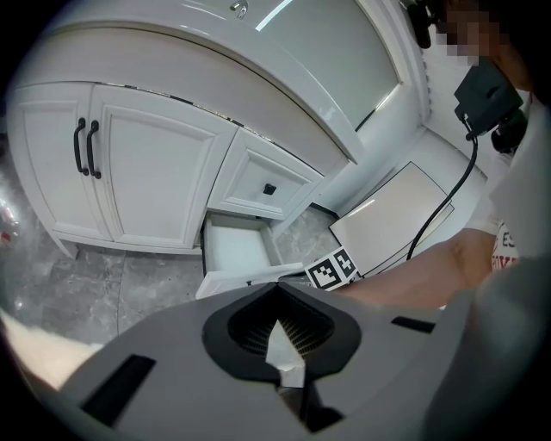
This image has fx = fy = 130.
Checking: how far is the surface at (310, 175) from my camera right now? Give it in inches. ~14.8 inches.
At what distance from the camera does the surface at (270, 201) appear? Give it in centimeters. ~42.0 centimeters.
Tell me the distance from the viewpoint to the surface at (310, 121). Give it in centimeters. ~24.7 centimeters.
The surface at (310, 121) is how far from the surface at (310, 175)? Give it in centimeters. ~15.8 centimeters.
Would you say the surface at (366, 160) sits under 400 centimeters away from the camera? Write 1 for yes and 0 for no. 1
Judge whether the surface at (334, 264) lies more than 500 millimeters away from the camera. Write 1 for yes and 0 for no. 0
